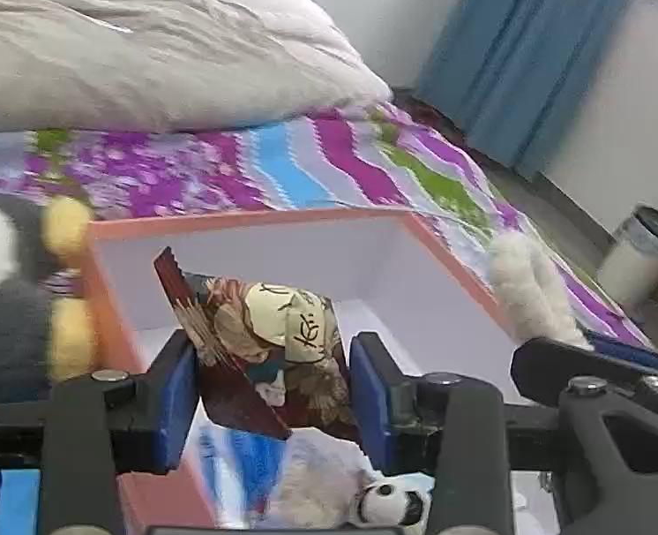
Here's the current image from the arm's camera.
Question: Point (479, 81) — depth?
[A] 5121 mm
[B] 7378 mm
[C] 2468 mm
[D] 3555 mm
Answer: [C]

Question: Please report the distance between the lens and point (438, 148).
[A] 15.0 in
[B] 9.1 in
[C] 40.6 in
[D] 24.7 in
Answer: [C]

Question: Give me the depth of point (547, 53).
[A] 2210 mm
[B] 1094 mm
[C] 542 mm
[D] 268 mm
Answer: [A]

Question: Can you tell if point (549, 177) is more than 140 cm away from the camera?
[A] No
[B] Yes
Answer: [B]

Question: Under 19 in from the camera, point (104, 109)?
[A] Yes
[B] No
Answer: [B]

